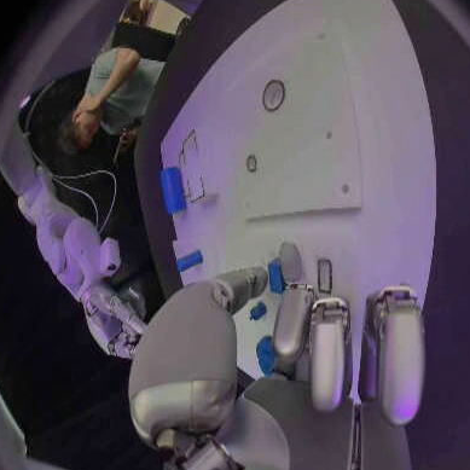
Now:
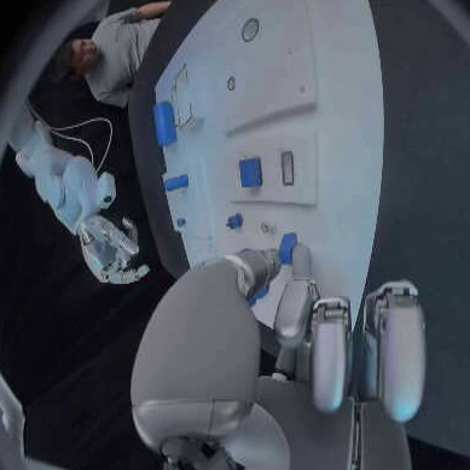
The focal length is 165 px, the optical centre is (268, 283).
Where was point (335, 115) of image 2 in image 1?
[381, 221]
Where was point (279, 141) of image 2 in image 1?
[314, 245]
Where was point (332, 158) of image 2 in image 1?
[375, 270]
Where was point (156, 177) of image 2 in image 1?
[166, 243]
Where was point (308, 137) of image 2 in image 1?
[349, 244]
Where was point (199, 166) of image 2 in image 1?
[215, 247]
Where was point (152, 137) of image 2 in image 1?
[160, 198]
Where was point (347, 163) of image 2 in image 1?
[391, 276]
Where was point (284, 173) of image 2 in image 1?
[319, 280]
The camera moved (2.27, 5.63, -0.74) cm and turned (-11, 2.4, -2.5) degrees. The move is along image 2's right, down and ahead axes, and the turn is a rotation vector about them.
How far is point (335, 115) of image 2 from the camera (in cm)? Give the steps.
Match in image 1: (381, 221)
Lens distortion: too large to triangulate
Depth by eye: about 9.5 cm
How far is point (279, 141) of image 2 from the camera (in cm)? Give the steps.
Match in image 1: (314, 245)
Lens distortion: too large to triangulate
Depth by eye: about 12.9 cm
